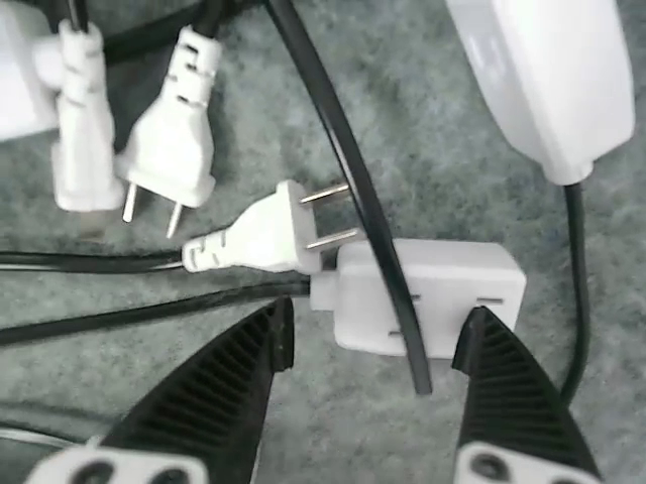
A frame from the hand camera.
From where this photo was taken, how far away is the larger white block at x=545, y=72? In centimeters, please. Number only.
9.0

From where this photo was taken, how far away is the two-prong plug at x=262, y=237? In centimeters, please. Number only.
12.2

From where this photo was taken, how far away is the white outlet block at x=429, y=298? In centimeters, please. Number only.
12.5

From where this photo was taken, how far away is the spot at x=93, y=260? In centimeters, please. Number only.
13.7

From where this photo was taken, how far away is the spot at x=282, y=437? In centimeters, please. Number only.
16.9

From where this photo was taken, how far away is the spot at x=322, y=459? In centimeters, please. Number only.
17.3

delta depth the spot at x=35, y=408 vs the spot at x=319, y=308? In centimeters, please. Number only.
2.5

